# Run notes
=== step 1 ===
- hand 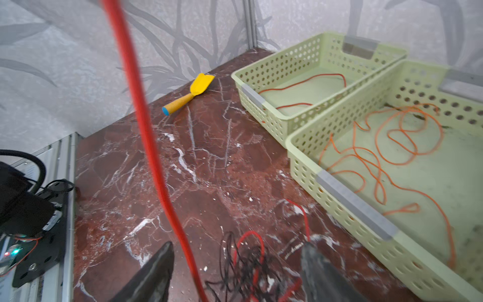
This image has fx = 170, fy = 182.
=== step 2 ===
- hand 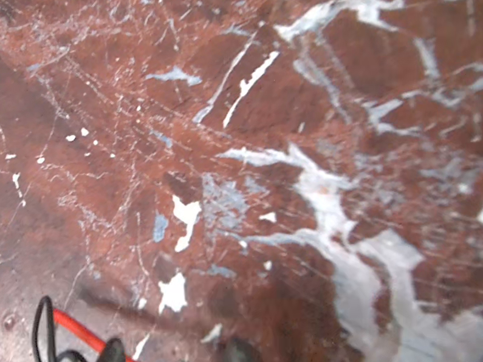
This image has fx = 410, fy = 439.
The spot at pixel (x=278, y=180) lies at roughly 0.140 meters from the camera.
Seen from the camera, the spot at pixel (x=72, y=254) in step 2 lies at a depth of 0.144 meters.
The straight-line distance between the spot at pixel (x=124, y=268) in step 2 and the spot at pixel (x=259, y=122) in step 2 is 0.066 meters.
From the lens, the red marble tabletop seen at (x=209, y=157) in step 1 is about 0.369 meters away.
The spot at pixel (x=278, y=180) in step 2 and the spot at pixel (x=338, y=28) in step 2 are 0.055 meters apart.
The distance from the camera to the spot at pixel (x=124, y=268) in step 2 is 0.140 meters.
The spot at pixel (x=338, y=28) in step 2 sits 0.148 meters from the camera.
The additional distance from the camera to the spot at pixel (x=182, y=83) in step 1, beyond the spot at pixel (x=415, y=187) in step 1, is 0.424 meters.
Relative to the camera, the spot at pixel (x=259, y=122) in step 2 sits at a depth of 0.145 meters.
